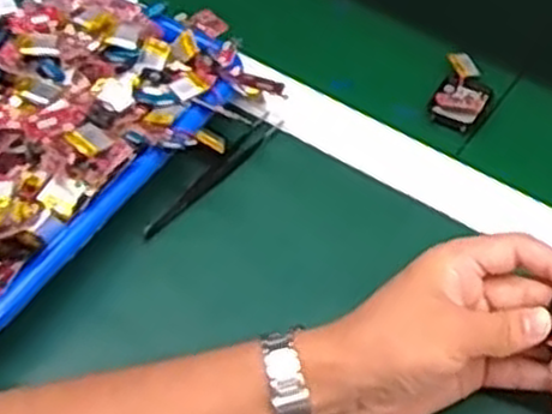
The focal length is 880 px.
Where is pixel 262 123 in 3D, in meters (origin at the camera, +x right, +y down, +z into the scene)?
(-0.007, -0.054, 0.580)

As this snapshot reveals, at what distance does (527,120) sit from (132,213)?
0.841ft

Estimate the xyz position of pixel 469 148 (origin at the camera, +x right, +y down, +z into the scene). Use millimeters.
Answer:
(127, -38, 570)

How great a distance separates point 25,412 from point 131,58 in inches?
9.79

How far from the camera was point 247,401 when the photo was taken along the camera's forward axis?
0.422 metres

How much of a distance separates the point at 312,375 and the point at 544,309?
0.117 meters

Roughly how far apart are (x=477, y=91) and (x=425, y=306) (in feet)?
0.746

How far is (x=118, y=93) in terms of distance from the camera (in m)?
0.569

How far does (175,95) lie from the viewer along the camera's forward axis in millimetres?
563

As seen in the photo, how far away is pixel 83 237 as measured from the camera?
1.712 ft

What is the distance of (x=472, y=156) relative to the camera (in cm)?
56.9

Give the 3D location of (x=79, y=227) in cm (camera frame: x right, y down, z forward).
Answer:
(-10.4, 1.0, 52.0)

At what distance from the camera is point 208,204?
560 millimetres

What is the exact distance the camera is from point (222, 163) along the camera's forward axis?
57.2 centimetres

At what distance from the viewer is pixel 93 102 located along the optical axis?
542mm

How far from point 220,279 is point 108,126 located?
0.366 feet

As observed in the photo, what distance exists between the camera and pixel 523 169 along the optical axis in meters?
0.559
